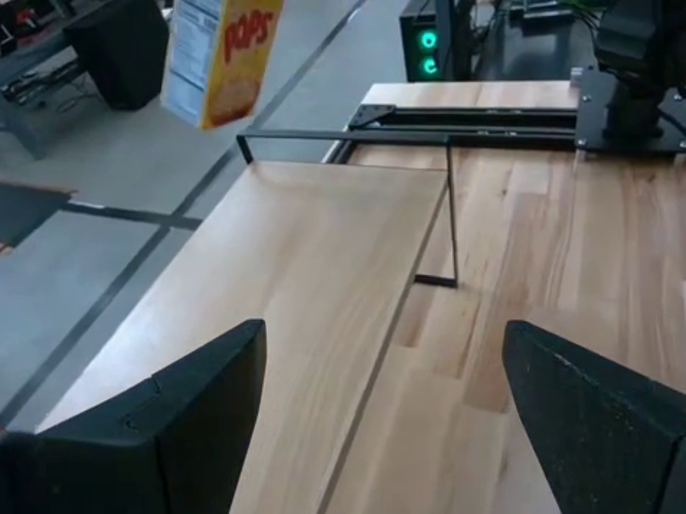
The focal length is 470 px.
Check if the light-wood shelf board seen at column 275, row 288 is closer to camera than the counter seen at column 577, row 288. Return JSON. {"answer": true}
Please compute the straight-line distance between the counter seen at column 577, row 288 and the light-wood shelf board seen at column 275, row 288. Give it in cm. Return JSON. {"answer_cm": 30.3}
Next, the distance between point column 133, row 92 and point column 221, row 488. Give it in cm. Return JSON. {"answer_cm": 352.6}
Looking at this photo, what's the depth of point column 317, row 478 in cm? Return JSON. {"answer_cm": 23.6}
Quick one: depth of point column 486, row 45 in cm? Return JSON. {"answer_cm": 241.2}
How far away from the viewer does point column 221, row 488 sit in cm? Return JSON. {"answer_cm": 8.0}
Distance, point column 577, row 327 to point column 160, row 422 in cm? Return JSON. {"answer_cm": 43.9}
